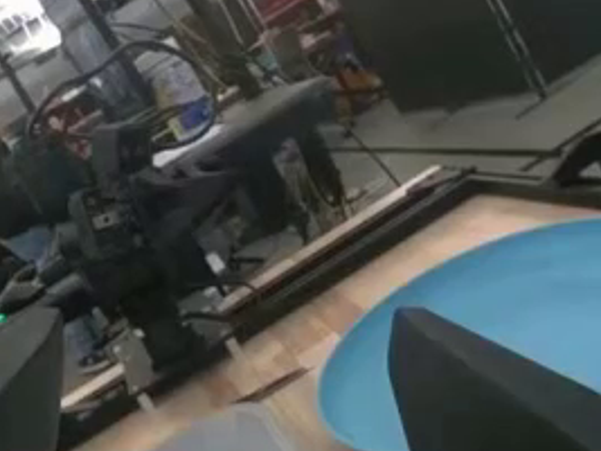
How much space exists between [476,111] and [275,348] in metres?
3.86

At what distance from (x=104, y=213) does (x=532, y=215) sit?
38.5cm

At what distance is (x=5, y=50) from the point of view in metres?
4.25

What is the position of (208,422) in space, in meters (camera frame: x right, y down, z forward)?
(-0.076, 0.160, 0.597)

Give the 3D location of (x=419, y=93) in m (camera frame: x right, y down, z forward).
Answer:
(0.693, -0.797, 4.624)

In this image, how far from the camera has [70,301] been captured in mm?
731

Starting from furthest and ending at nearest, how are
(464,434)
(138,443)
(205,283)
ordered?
1. (205,283)
2. (138,443)
3. (464,434)

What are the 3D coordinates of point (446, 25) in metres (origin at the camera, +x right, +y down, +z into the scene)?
(0.767, -1.079, 4.156)

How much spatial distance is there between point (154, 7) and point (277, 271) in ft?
3.20

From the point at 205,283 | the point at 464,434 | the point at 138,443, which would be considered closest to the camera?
the point at 464,434

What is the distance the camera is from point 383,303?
0.61 meters

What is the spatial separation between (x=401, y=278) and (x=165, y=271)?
229 mm

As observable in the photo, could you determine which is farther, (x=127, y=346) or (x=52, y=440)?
(x=127, y=346)

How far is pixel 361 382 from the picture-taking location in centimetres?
54.9

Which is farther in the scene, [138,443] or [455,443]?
[138,443]

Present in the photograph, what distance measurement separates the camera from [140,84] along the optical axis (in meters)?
1.09

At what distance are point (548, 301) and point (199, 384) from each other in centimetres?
33.4

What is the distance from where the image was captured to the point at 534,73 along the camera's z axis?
3.94m

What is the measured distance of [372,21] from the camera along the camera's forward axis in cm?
456.2

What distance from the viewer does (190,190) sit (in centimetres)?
60.8

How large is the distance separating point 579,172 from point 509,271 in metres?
0.16

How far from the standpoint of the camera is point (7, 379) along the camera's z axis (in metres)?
0.08

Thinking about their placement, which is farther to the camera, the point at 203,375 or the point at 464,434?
the point at 203,375
